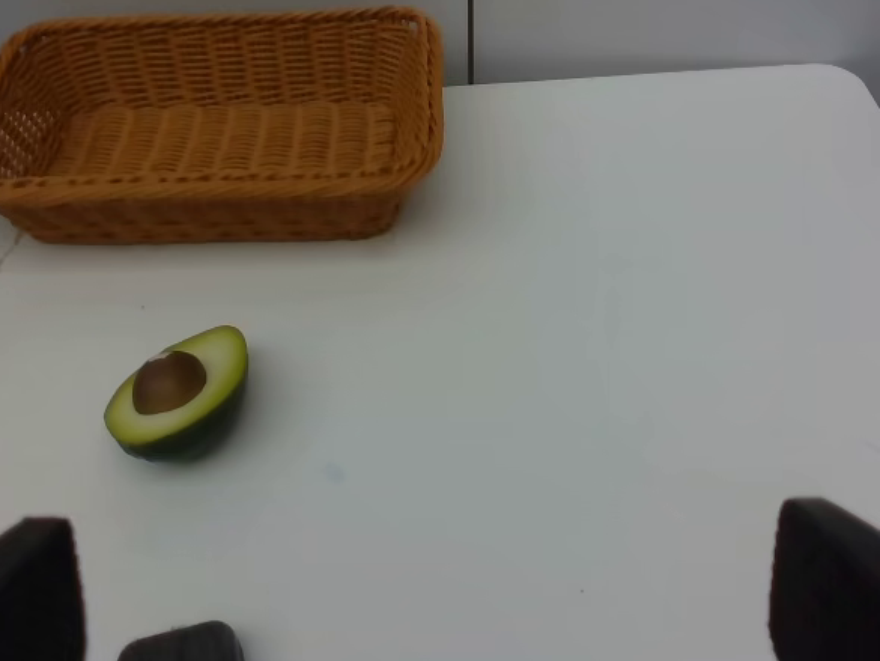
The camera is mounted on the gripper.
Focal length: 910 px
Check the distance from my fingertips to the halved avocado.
approximately 13.2 inches
